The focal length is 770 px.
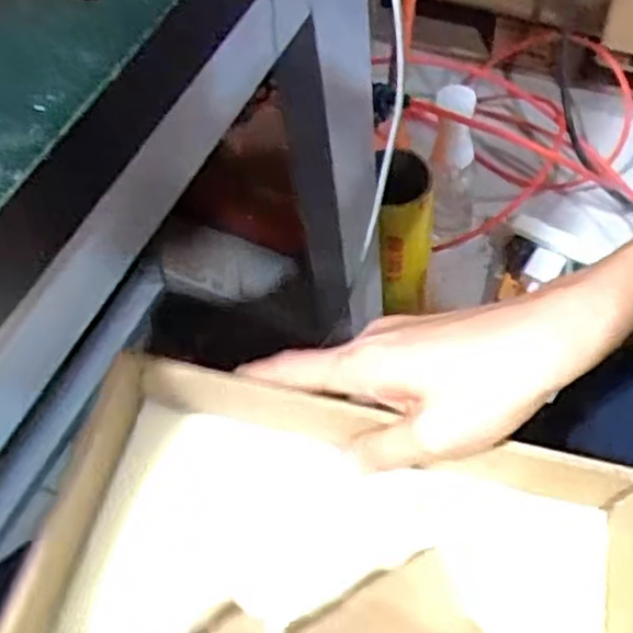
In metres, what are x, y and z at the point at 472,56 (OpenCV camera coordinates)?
(0.261, -0.435, 1.239)

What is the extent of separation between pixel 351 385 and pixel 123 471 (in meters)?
0.120

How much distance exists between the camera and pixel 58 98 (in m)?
0.273

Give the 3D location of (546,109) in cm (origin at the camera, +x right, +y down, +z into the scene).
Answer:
(33.7, -30.3, 108.2)

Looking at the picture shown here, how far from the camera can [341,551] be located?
393 mm

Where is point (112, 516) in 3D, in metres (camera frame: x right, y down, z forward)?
(-0.094, 0.092, 0.371)

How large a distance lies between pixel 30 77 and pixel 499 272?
0.865 metres

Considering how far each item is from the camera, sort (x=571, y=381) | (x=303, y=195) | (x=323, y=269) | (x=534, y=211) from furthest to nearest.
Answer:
(x=534, y=211)
(x=323, y=269)
(x=303, y=195)
(x=571, y=381)

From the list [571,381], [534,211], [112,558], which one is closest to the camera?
[571,381]

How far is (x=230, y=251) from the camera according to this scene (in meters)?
0.893

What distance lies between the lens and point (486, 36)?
4.035 feet

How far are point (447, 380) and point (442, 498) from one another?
0.107 m

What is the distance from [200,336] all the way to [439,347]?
2.201 ft

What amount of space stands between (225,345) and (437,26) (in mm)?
640

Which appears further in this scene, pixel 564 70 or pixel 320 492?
pixel 564 70

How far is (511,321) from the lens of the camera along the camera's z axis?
31.7 cm

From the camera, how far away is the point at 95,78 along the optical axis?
27.7 centimetres

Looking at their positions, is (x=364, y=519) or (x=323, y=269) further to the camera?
(x=323, y=269)

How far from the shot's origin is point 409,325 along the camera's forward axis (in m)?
0.337

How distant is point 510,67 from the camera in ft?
3.857

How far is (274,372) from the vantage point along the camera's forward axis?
1.165 ft

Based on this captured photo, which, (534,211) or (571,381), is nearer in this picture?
(571,381)

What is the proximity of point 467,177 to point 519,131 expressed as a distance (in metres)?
0.179
